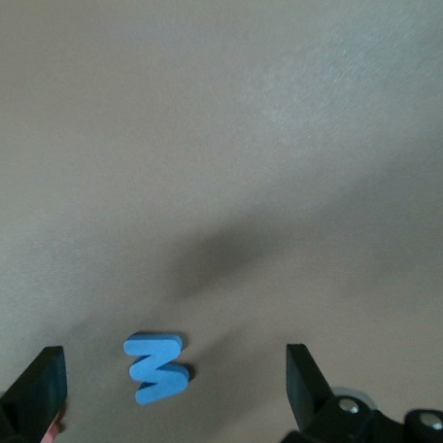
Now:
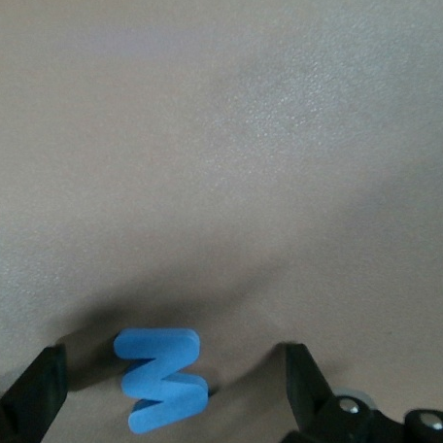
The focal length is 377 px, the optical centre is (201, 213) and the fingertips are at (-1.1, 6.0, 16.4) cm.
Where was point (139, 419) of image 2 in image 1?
[142, 395]
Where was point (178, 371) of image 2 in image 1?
[167, 363]
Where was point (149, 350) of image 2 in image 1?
[147, 350]
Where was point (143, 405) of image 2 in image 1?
[144, 386]
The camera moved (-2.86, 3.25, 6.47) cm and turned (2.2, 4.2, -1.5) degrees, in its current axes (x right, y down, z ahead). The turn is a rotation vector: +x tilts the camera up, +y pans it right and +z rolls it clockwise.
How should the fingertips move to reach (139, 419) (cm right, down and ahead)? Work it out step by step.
Same point in image 1: (142, 395)
Lens distortion: small
Corrected for the turn = (142, 395) rotated by (-2.2, -4.2, 1.5) degrees = (107, 414)
Parallax in x = 107 - 139 = -32 px
Pixels from centre = 107 - 201 = -94 px
Depth = (focal length * move right - pixels from centre * move ahead) / parallax = (377 * (-2.86) - (-94) * 6.47) / (-32) = (-1078.22 - (-608.18)) / (-32) = -470.04 / (-32) = 14.7 cm
Right of the camera = (x - centre x) * depth / focal length = (139 - 201) * 14.7 / 377 = -2.4 cm
Down from the camera = (y - centre y) * depth / focal length = (419 - 213) * 14.7 / 377 = 8.0 cm
From the fingertips = (right, down, depth) - fingertips = (-2.4, 8.0, 14.7) - (-1.1, 6.0, 16.4) = (-1.3, 2.0, -1.7) cm
Is that point where the fingertips would close? no
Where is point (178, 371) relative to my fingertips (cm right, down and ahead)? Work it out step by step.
Same point in image 1: (167, 363)
Lens distortion: small
Corrected for the turn = (167, 363) rotated by (-2.2, -4.2, 1.5) degrees = (134, 380)
Parallax in x = 134 - 178 = -44 px
Pixels from centre = 134 - 201 = -67 px
Depth = (focal length * move right - pixels from centre * move ahead) / parallax = (377 * (-2.86) - (-67) * 6.47) / (-44) = (-1078.22 - (-433.49)) / (-44) = -644.73 / (-44) = 14.7 cm
Right of the camera = (x - centre x) * depth / focal length = (178 - 201) * 14.7 / 377 = -0.9 cm
Down from the camera = (y - centre y) * depth / focal length = (371 - 213) * 14.7 / 377 = 6.2 cm
From the fingertips = (right, down, depth) - fingertips = (-0.9, 6.2, 14.7) - (-1.1, 6.0, 16.4) = (0.2, 0.2, -1.7) cm
Is that point where the fingertips would close? yes
